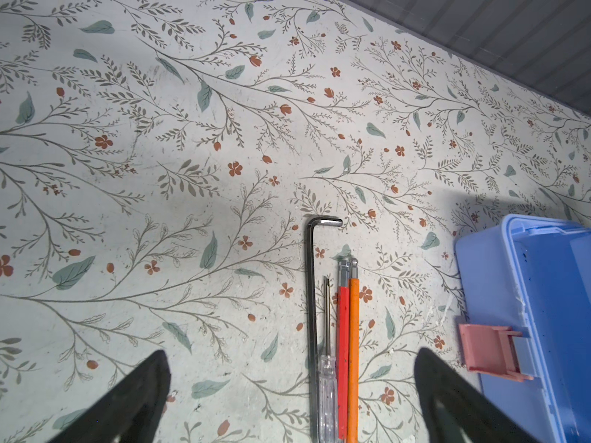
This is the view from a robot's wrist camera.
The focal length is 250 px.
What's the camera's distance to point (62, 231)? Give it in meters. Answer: 0.213
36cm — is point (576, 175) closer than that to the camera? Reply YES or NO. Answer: NO.
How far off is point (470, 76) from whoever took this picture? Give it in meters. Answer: 0.463
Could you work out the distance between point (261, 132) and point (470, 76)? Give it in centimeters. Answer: 42.4
